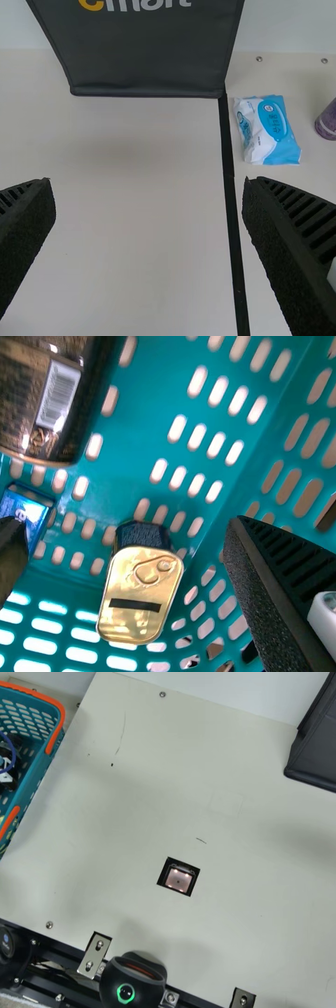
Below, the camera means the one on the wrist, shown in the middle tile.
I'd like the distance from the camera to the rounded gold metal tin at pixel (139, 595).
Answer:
Roughly 21.8 cm.
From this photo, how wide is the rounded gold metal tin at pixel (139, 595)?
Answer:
Something like 5.6 cm.
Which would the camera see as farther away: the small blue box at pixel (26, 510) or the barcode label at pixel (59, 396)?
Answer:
That would be the small blue box.
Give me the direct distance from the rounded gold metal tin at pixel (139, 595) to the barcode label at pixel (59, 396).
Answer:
roughly 15.7 cm
